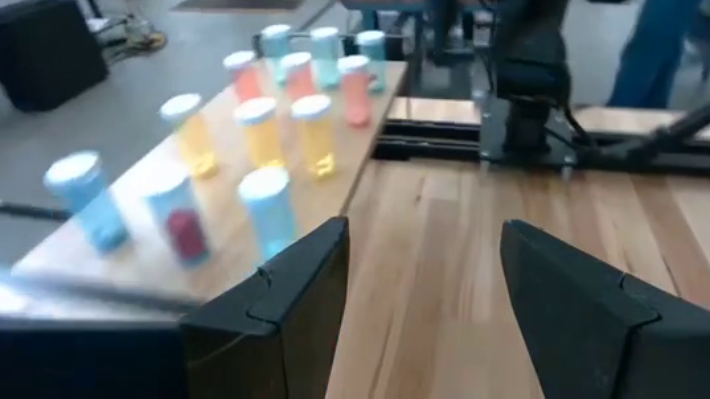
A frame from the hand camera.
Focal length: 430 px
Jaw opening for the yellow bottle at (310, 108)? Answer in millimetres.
24 mm
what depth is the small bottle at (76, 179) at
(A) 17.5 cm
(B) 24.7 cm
B
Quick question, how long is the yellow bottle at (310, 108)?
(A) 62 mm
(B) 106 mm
A
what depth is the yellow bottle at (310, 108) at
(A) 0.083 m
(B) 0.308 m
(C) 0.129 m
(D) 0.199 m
B
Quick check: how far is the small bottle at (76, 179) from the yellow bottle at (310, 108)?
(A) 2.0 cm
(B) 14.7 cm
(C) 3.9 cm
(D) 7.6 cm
B
